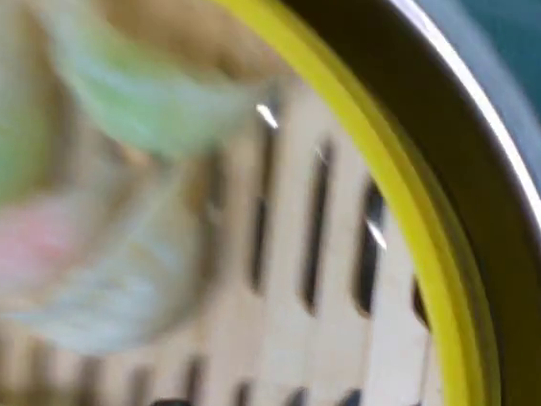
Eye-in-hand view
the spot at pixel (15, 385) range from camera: 25.1 cm
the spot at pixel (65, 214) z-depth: 23.6 cm
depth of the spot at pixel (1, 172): 23.9 cm
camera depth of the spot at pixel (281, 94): 22.0 cm
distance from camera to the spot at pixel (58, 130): 24.1 cm
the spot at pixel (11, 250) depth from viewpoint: 23.8 cm
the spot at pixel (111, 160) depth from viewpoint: 23.7 cm
